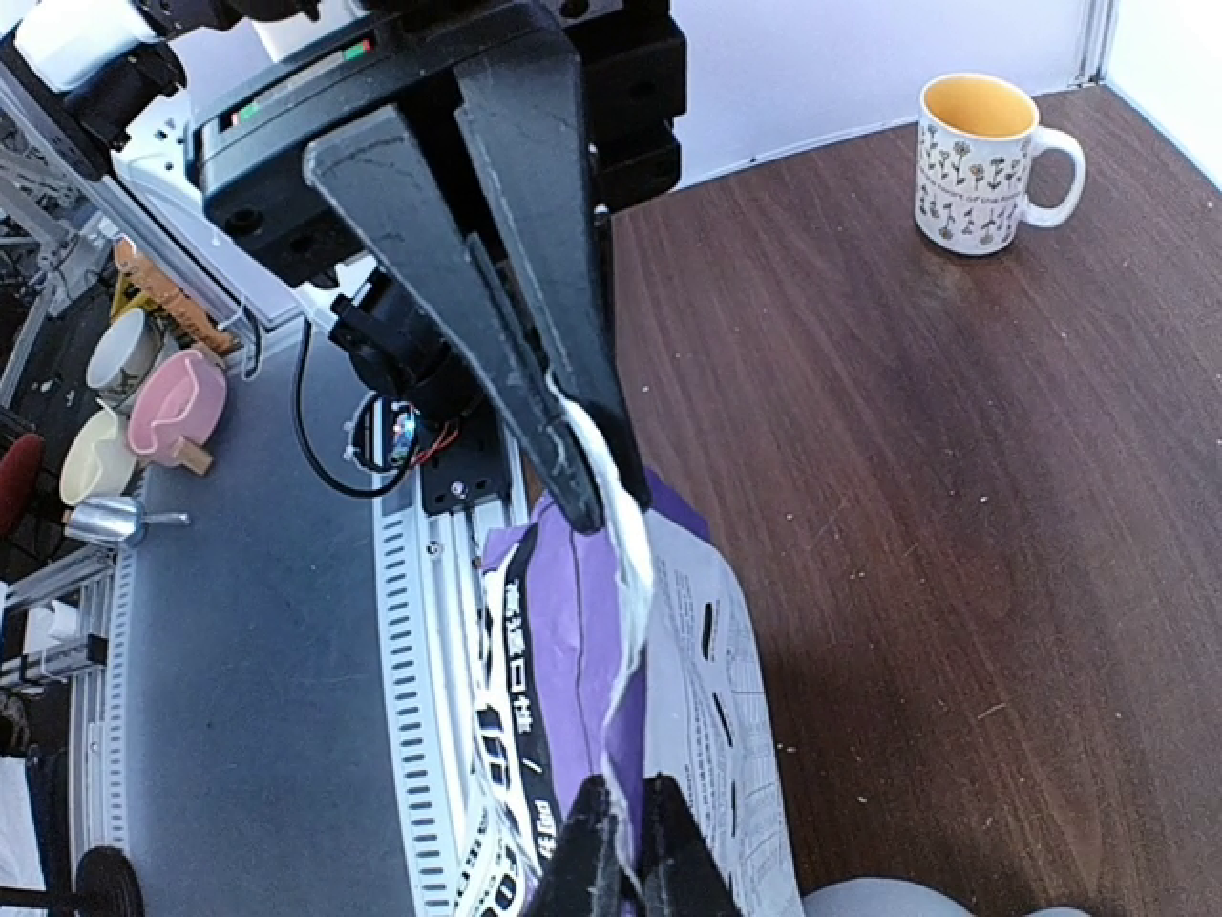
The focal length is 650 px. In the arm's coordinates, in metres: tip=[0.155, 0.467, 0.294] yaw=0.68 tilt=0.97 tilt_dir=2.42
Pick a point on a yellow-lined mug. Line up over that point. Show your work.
Yellow-lined mug: pixel (980, 163)
Spot straight below the gripper: (755, 797)
Gap right in the image ≈ 0.211 m
Gap up in the image ≈ 0.352 m
Image right, in the arm's axes = (cos(yaw), sin(yaw)) = (cos(0.68), sin(0.68)) = (0.778, 0.629)
Image up, in the arm's axes = (-sin(yaw), cos(yaw)) = (-0.629, 0.778)
Move = gap right × image right + gap up × image up = 0.211 × (0.778, 0.629) + 0.352 × (-0.629, 0.778) = (-0.057, 0.407) m
Target = tip + move = (0.155, 0.467) + (-0.057, 0.407) = (0.098, 0.874) m
Distance to move = √((-0.057)² + 0.407²) = 0.411 m
Lined up to begin with (within 0.02 m)? 0.411 ≥ 0.02, so no
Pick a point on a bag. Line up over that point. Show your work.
Bag: pixel (573, 650)
Spot straight below the gripper: (755, 797)
Gap right in the image ≈ -0.015 m
Gap up in the image ≈ 0.030 m
Image right, in the arm's axes = (cos(yaw), sin(yaw)) = (cos(0.68), sin(0.68)) = (0.778, 0.629)
Image up, in the arm's axes = (-sin(yaw), cos(yaw)) = (-0.629, 0.778)
Move = gap right × image right + gap up × image up = -0.015 × (0.778, 0.629) + 0.030 × (-0.629, 0.778) = (-0.031, 0.014) m
Target = tip + move = (0.155, 0.467) + (-0.031, 0.014) = (0.124, 0.481) m
Distance to move = √((-0.031)² + 0.014²) = 0.034 m
Lined up to begin with (within 0.02 m)? 0.034 ≥ 0.02, so no
